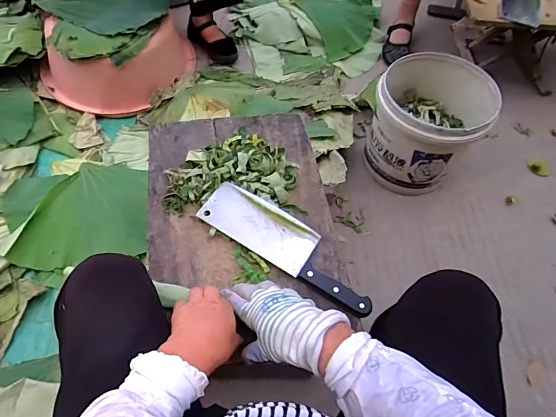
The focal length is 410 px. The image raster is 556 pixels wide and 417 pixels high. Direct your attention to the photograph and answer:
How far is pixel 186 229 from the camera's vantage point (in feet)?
2.05

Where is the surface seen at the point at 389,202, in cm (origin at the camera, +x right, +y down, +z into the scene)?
(28.3, -1.5, 107.0)

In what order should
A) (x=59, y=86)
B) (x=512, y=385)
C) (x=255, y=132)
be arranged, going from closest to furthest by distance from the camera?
1. (x=255, y=132)
2. (x=512, y=385)
3. (x=59, y=86)

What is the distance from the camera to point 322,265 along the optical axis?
0.61m

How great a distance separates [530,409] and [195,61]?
1280 millimetres

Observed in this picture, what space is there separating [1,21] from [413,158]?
1324 mm

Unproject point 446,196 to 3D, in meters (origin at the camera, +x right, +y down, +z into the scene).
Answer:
(0.430, -0.032, 1.087)

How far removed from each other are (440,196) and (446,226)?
0.09m

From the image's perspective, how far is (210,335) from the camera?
421 millimetres

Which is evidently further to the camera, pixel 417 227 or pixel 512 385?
pixel 417 227

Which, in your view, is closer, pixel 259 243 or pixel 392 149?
pixel 259 243

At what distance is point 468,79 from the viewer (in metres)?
1.02

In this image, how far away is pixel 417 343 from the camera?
52.6 cm

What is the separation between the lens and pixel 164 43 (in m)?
1.15

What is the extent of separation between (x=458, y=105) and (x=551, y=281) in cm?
47.4

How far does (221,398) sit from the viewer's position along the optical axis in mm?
764

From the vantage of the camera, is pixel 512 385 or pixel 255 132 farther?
pixel 512 385

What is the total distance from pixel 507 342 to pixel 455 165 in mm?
435

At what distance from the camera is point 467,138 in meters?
0.90

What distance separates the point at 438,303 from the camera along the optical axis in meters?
0.49

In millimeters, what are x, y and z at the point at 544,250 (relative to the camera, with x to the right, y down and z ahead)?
(598, 95, 969)

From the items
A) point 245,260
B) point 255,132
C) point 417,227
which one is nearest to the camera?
point 245,260

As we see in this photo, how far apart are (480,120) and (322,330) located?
2.788 ft
